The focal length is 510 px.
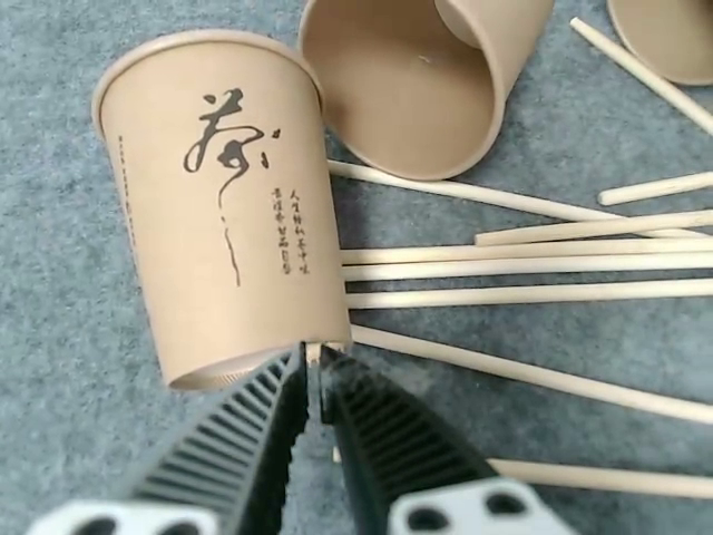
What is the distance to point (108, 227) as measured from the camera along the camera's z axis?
0.149 metres

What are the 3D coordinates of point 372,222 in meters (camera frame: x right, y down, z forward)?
(0.008, -0.011, 0.145)

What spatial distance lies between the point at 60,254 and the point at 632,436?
0.166 m

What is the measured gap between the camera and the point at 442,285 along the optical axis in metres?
0.141

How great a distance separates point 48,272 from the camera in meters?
0.146

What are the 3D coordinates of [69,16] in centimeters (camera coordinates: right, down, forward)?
(-9.2, -8.2, 17.0)

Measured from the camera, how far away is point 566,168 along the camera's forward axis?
5.76 inches

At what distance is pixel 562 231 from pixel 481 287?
27 mm

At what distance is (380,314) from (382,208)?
0.100ft

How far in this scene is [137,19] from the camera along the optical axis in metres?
0.170

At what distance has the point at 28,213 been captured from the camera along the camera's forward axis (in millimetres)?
151

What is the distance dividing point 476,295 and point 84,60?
143 mm

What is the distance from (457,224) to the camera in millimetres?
144

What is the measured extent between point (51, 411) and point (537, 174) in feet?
0.486

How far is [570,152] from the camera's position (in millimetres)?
148

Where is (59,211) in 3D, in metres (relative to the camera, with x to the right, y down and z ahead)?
(-0.084, -0.015, 0.151)

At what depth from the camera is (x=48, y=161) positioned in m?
0.155

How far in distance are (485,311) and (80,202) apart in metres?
0.122
